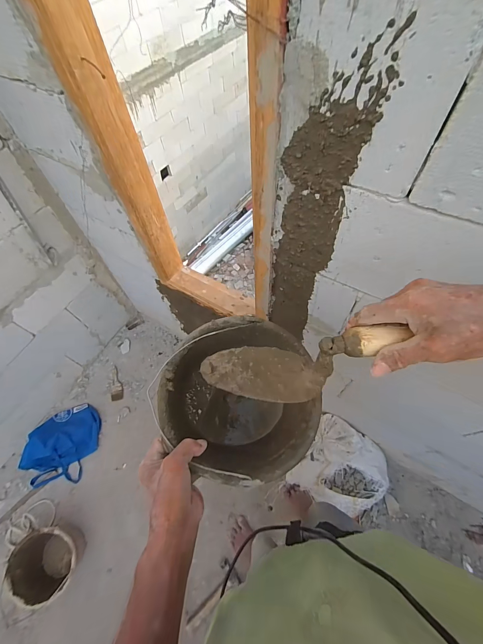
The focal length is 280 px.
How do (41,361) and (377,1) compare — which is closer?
(377,1)

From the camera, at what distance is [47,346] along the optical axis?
1.330 m

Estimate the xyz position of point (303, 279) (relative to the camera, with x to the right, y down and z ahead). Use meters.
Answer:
(0.139, -0.095, 0.619)

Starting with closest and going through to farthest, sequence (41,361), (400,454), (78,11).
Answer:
1. (78,11)
2. (400,454)
3. (41,361)

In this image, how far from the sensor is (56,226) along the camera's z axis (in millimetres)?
1117

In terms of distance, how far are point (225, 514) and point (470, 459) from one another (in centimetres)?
101.1

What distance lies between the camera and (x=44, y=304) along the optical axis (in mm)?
1238

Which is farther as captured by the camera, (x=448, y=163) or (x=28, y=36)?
(x=28, y=36)

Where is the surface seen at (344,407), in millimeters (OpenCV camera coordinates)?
(453, 378, 1222)

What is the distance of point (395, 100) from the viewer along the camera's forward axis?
11.92 inches

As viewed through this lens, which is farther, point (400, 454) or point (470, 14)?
point (400, 454)

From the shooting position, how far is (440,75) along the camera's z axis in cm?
27.1

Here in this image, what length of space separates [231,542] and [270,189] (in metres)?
1.368

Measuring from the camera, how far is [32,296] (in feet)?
3.845

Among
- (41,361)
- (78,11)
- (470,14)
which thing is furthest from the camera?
(41,361)

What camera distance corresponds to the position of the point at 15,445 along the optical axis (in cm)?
138.0

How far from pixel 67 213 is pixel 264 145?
1.069 metres

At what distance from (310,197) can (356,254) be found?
130mm

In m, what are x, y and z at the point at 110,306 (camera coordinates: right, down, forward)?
(-0.747, -0.088, 1.591)

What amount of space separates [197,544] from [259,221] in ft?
4.531

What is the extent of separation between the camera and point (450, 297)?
9.12 inches

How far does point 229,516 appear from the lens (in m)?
1.240

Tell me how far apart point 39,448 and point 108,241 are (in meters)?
1.029
